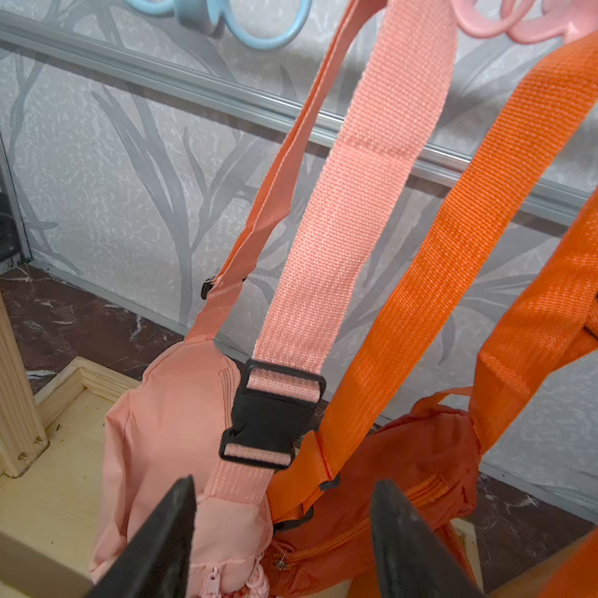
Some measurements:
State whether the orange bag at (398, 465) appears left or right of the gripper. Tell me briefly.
Right, that's it.

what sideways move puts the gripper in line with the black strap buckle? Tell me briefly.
Estimate: 0.8cm to the left.

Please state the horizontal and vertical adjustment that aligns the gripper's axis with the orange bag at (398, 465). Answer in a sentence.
It's 12.3cm to the right and 21.7cm down in the gripper's frame.

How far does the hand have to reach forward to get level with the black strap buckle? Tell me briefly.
The black strap buckle is 7.0cm ahead.

